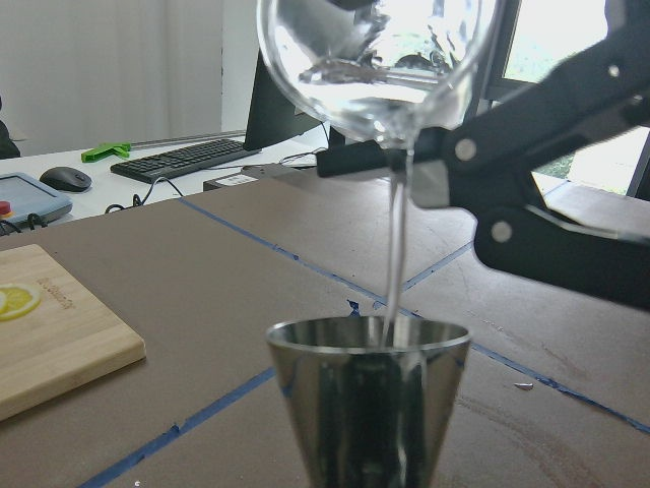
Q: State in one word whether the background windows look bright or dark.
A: Bright
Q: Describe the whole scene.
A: A black gripper is near a clear glass container, and a stream of clear liquid is falling into a shiny metal cup. The brown work surface is marked with blue tape and has a wooden board with a slice of yellow citrus on it. Behind it, a white desk holds a keyboard, a mouse and a monitor, with bright windows to the right.
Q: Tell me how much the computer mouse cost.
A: Can't tell from the photo.
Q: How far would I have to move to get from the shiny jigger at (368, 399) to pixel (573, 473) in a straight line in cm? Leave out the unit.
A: 31.2
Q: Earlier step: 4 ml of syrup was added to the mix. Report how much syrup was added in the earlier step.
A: 4 ml of syrup was added.
